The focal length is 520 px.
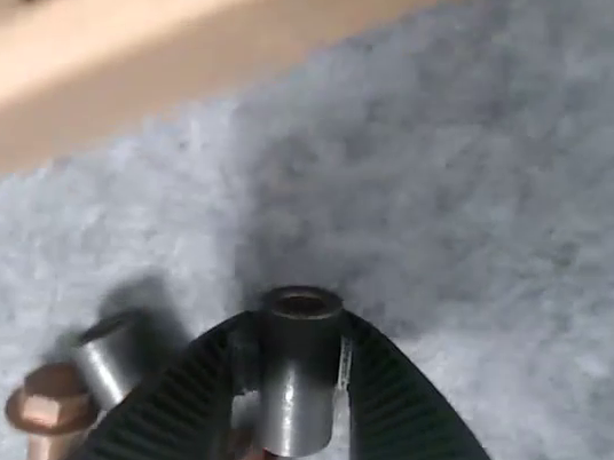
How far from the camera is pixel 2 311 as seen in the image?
126mm

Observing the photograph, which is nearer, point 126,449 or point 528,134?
point 126,449

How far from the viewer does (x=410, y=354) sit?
119mm

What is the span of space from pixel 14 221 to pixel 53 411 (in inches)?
1.71

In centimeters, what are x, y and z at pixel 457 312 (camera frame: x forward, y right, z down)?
(11.5, 3.4, 1.9)

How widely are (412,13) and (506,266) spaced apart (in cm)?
5.6

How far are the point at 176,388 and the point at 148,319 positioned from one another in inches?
1.14

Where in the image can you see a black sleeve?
(294, 389)

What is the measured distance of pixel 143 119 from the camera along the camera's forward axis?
10.8 cm

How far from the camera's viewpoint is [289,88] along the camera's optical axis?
106 millimetres

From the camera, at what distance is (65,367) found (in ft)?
0.400

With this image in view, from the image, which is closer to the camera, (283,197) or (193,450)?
(193,450)

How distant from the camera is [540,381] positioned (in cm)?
11.8

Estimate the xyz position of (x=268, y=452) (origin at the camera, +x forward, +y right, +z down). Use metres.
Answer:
(0.121, -0.009, 0.053)

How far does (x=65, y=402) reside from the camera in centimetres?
11.2

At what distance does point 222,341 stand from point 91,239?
39 millimetres

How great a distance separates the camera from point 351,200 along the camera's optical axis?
0.111 metres
